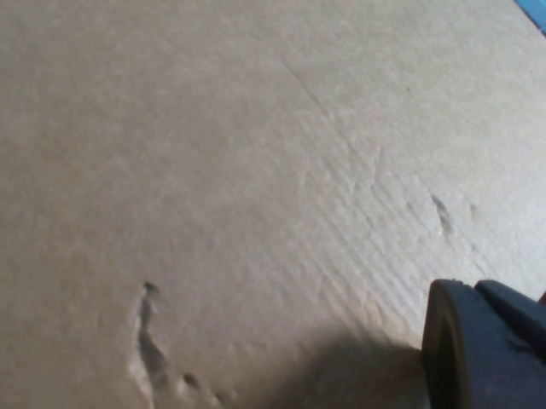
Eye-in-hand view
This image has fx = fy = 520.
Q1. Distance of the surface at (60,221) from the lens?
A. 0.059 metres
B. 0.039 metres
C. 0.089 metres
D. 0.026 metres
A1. C

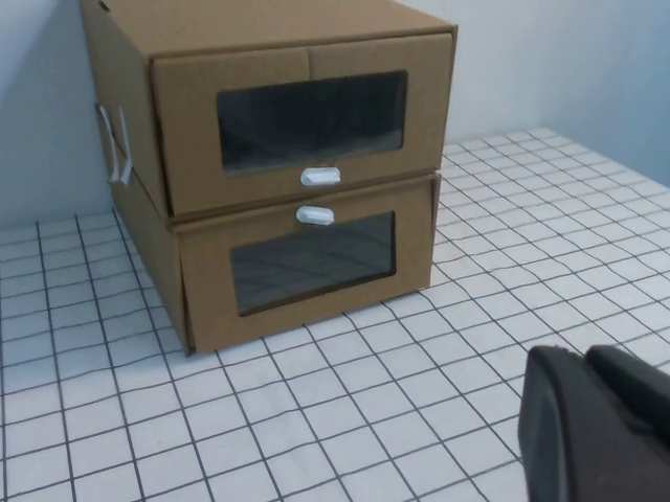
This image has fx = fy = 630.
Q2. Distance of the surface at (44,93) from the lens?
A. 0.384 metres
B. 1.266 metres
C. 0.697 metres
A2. C

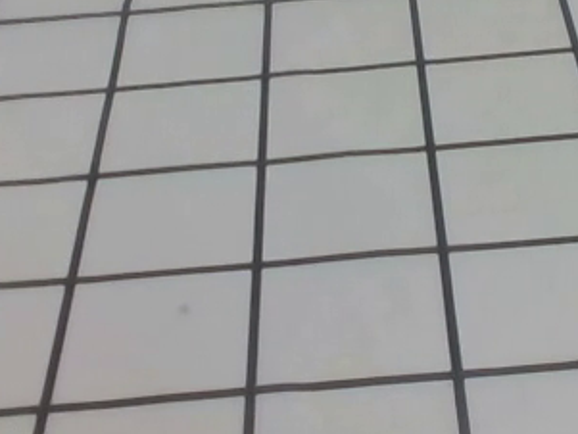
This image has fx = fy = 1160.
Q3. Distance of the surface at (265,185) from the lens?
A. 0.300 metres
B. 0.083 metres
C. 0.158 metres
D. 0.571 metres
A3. A

